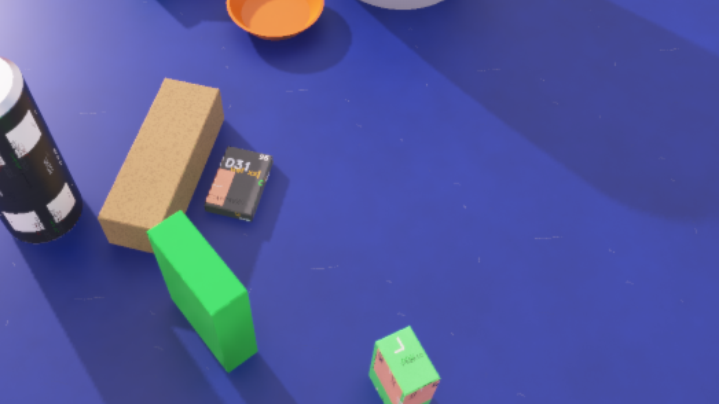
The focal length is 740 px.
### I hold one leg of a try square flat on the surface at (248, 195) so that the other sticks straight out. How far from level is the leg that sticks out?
89°.

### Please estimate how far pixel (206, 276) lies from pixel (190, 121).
15.8 centimetres.

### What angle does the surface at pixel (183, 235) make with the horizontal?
0°.

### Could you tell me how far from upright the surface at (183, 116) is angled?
90°.

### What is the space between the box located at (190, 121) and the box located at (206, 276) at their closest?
2.8 centimetres.

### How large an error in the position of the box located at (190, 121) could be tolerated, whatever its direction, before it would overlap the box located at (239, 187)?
1.3 centimetres.

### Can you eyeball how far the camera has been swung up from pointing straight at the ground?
32°.

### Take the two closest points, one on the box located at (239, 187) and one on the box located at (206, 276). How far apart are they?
5.0 centimetres.

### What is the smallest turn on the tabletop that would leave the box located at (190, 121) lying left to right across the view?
77°.

